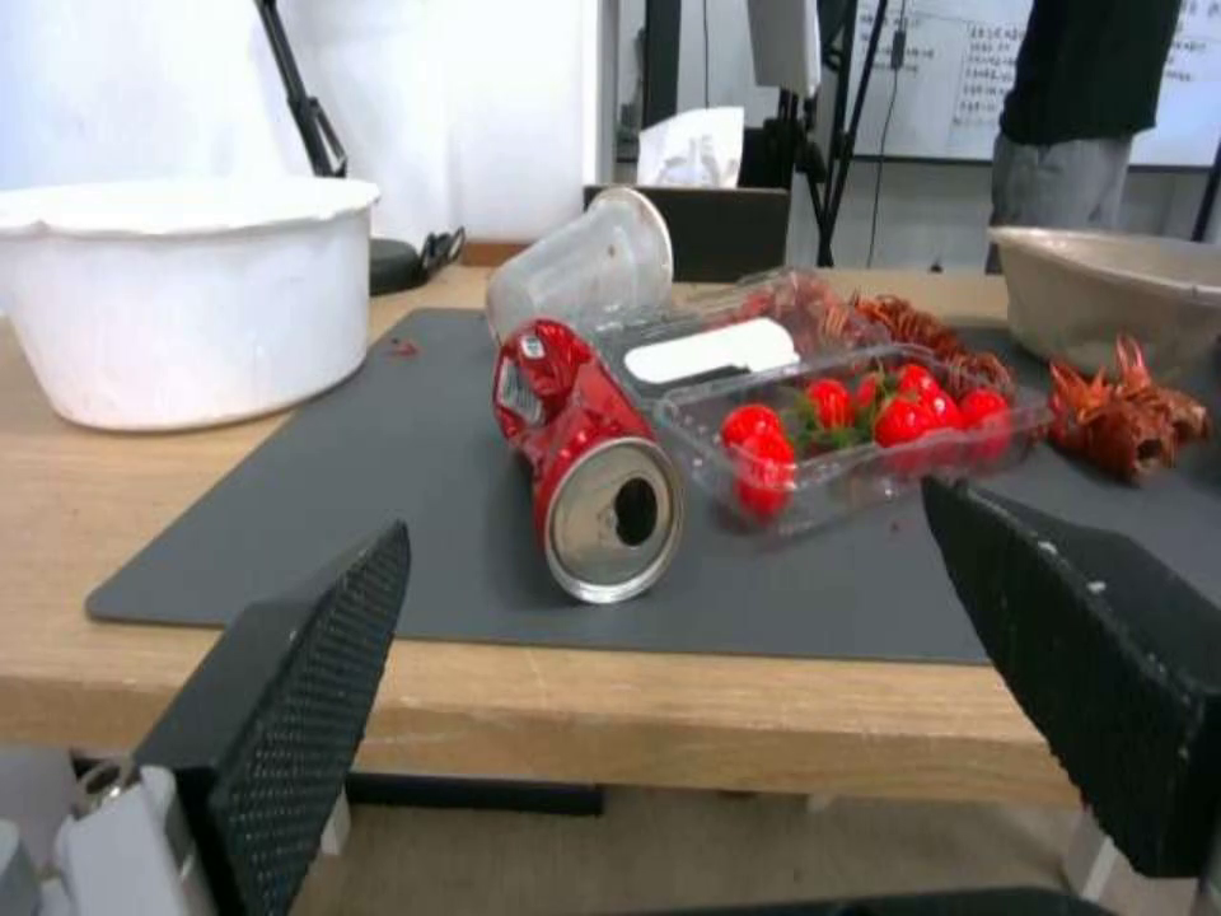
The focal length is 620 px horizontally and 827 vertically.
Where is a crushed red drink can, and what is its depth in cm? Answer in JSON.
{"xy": [608, 487], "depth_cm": 22.5}
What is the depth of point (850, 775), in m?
0.20
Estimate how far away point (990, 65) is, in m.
2.42
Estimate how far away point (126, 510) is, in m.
0.29
